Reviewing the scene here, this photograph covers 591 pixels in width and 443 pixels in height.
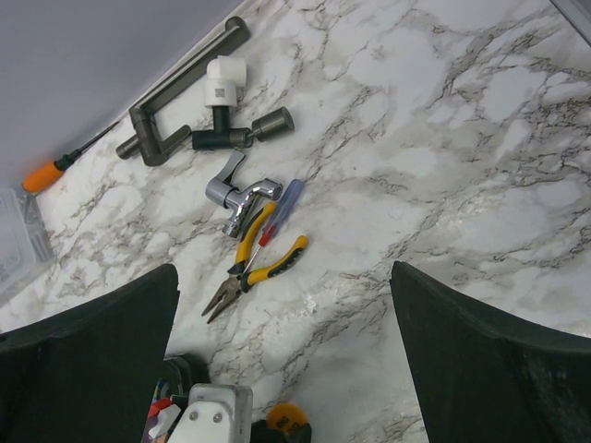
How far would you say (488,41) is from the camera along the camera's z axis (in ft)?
1.123

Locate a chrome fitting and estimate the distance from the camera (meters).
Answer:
[237, 195], 0.412 meters

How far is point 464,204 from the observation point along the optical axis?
341 millimetres

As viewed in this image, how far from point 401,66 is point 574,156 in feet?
0.591

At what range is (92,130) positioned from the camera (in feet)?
1.746

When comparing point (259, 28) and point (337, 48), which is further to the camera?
point (259, 28)

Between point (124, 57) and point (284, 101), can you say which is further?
point (124, 57)

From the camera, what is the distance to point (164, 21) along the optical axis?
43.6 cm

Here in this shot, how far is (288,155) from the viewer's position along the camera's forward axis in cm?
41.4

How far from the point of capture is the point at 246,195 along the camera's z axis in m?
0.408

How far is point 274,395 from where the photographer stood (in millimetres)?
401

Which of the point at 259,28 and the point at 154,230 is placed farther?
the point at 154,230

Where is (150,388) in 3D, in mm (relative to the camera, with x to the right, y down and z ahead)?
(-49, 55, 119)

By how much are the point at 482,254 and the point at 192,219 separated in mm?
331

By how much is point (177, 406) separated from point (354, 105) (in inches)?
12.78

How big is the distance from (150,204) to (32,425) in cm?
44.7

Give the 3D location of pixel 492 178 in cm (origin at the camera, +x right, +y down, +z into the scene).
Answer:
(18.1, -4.2, 33.4)

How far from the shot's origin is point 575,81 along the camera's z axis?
0.314 metres
